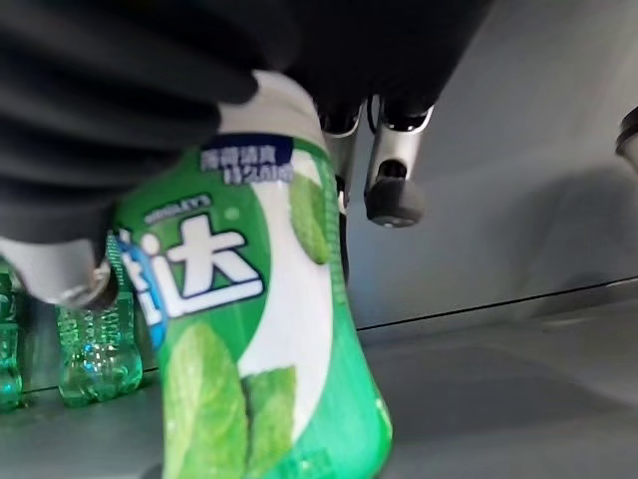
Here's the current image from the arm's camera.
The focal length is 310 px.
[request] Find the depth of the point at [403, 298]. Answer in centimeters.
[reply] Around 27.2 cm.
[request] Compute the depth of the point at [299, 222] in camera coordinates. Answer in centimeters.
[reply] 6.5 cm or so.
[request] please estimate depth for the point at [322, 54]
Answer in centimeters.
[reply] That's 6.4 cm.
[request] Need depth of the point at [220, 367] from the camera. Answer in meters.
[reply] Around 0.060 m.
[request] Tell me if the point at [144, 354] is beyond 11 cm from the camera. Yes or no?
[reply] Yes
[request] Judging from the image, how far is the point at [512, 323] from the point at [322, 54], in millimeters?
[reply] 250 mm
